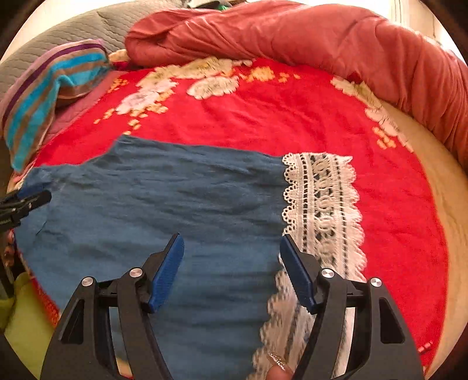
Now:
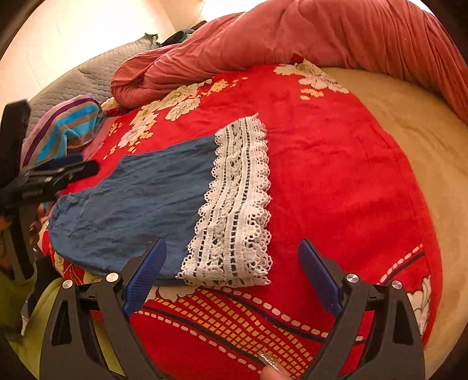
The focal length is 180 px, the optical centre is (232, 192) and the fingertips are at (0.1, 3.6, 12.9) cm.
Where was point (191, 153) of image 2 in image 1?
[240, 178]
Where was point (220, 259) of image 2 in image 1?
out of view
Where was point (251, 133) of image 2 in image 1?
[345, 188]
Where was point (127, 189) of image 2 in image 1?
[122, 202]
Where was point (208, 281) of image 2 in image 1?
out of view
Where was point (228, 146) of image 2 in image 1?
[306, 193]
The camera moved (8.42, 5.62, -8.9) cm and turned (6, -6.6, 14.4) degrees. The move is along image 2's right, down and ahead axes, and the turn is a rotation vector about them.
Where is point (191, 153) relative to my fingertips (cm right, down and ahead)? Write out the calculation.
Match in image 1: (240, 178)
Lens distortion: small
Without the rotation = (240, 178) rotated by (-6, 6.6, -14.4) degrees = (259, 192)
Disparity in x = 259 - 191 = 68 px
Pixels from centre = 259 - 232 = 27 px
Depth = (focal length * move right - pixels from centre * move ahead) / disparity = (180 * 8.42 - 27 * (-8.9)) / 68 = (1515.6 - (-240.3)) / 68 = 1755.9 / 68 = 25.8 cm
Right of the camera ~ -6.1 cm
Down from the camera ~ -5.8 cm
Offset = (right, down, depth) - fingertips = (-6.1, -5.8, 25.8) - (0.1, 3.6, 12.9) = (-6.2, -9.4, 12.9) cm
Between the fingers? no
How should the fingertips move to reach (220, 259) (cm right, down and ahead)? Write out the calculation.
Match in image 1: out of view, so can't triangulate
Estimated depth ~ 11.6 cm
Right of the camera ~ -0.8 cm
Down from the camera ~ 4.5 cm
Offset = (right, down, depth) - fingertips = (-0.8, 4.5, 11.6) - (0.1, 3.6, 12.9) = (-0.9, 0.9, -1.3) cm
Between the fingers? yes
